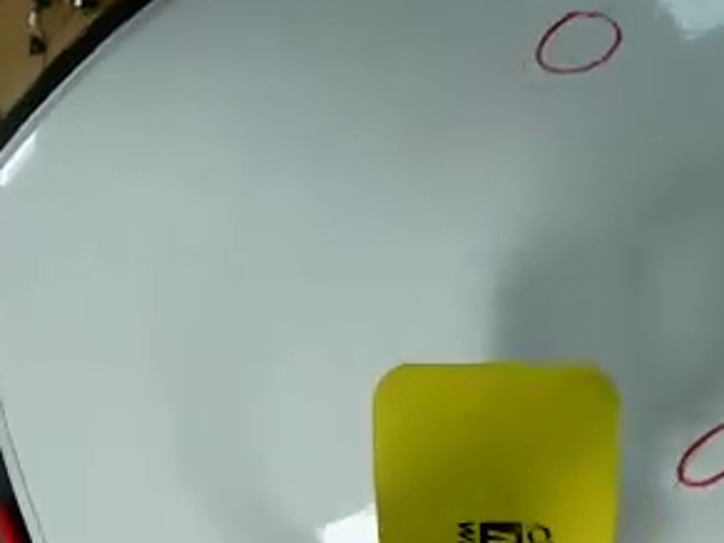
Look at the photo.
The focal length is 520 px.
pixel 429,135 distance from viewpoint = 7 inches
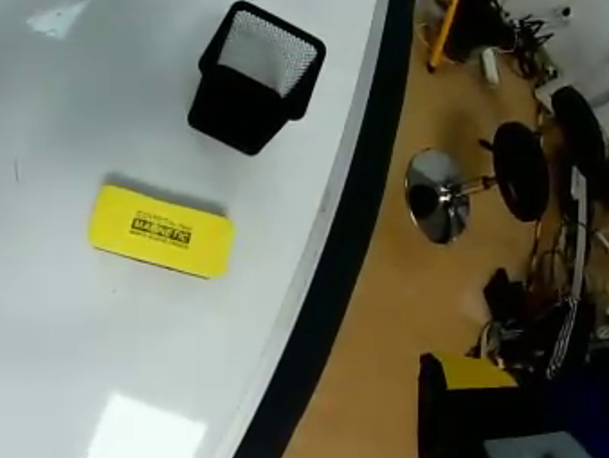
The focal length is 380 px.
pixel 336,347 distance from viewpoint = 48 inches
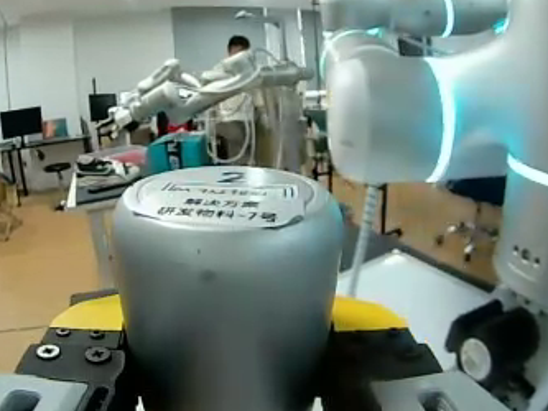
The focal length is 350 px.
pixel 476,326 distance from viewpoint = 8 inches
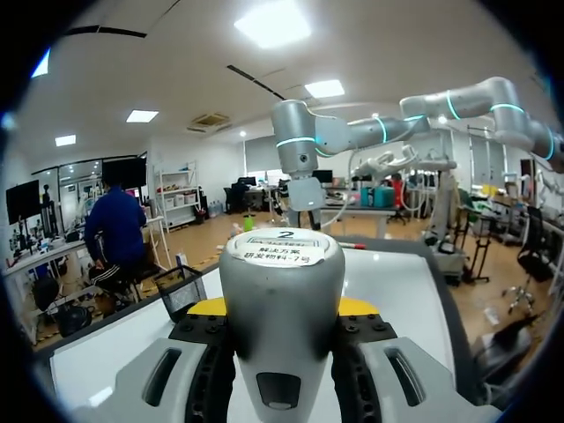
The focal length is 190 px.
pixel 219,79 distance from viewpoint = 82 inches
